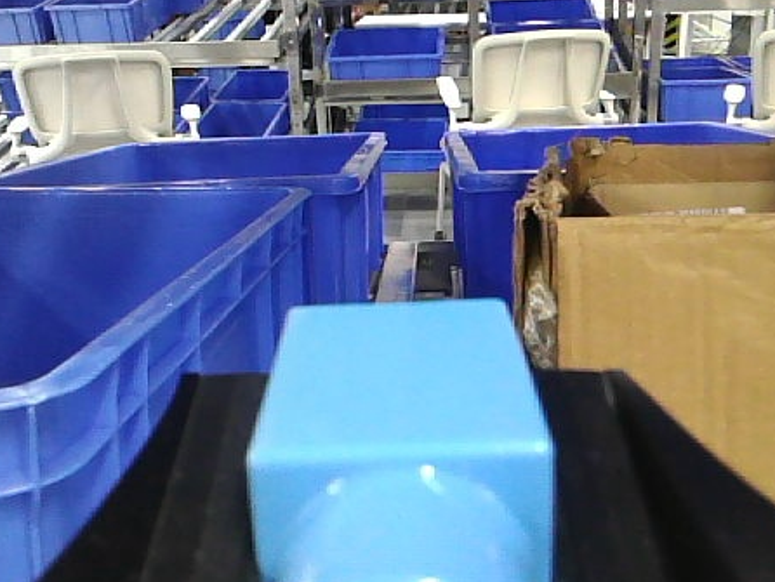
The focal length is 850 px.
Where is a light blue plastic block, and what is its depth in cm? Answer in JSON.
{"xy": [400, 459], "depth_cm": 8.5}
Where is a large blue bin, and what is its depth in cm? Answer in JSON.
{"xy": [25, 325], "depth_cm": 67.3}
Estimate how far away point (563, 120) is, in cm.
258.2
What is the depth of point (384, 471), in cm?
8.5
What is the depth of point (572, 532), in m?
0.085
